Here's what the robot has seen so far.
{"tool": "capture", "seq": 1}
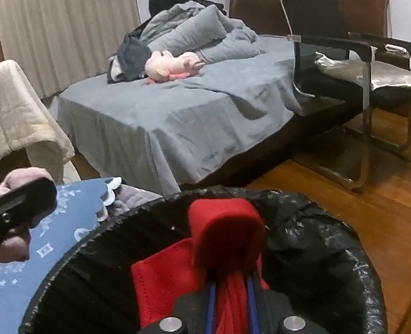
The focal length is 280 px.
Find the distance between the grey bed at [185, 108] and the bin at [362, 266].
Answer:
824 millimeters
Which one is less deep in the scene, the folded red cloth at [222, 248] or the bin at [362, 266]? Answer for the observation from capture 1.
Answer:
the folded red cloth
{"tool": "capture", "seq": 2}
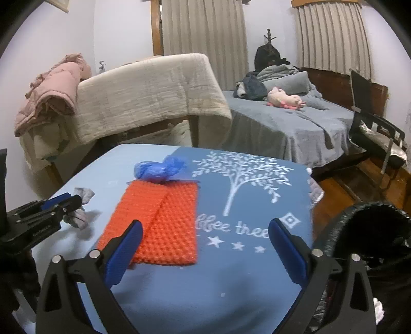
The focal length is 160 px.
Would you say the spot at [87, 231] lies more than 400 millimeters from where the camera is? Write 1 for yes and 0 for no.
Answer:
0
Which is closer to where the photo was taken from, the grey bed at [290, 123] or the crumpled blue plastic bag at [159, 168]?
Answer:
the crumpled blue plastic bag
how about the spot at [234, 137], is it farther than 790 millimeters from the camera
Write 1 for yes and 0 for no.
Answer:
1
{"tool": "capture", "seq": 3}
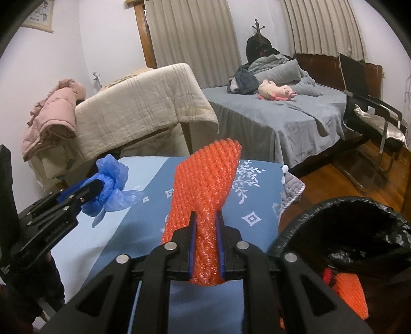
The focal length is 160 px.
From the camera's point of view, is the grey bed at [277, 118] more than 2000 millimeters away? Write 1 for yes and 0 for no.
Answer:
0
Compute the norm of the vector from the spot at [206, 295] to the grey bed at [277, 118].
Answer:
823 millimeters
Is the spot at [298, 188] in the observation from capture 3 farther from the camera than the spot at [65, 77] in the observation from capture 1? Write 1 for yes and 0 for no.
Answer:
0
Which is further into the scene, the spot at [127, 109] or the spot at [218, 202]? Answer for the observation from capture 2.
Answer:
the spot at [127, 109]
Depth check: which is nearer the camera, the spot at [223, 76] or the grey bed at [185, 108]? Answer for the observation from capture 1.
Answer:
the grey bed at [185, 108]
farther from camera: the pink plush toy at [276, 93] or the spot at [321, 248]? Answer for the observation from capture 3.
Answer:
the pink plush toy at [276, 93]
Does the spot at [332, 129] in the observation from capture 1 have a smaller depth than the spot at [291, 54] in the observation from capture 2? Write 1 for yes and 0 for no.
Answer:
1
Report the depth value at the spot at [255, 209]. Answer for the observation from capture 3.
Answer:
272 millimeters
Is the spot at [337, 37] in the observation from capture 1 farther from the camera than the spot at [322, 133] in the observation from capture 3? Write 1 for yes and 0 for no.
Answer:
1
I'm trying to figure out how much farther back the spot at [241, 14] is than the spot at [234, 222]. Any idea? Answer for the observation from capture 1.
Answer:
2745 millimeters
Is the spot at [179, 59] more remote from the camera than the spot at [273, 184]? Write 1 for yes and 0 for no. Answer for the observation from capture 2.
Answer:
1
